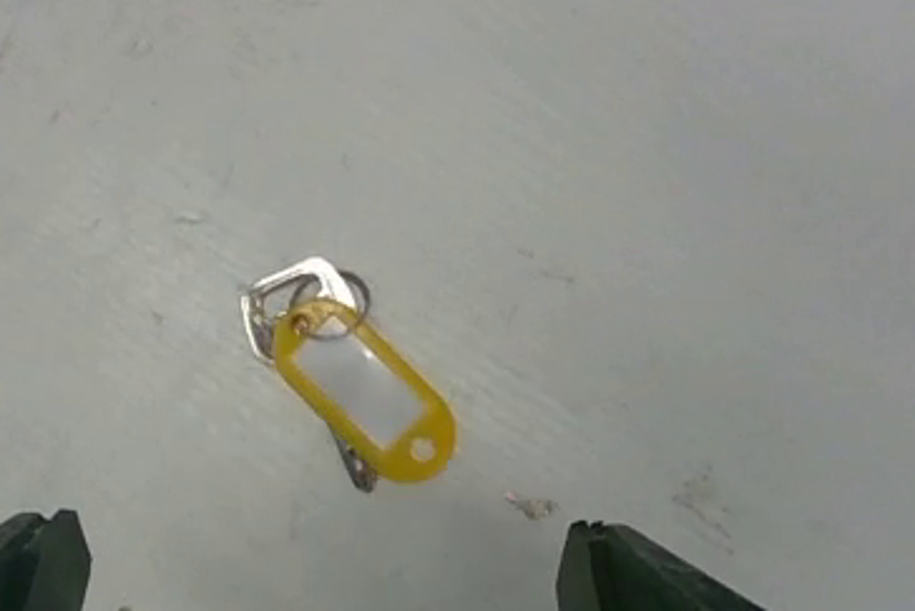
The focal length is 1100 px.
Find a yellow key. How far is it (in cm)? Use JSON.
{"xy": [343, 368], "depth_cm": 24.9}
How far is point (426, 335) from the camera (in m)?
0.25
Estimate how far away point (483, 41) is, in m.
0.25
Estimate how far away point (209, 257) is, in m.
0.25
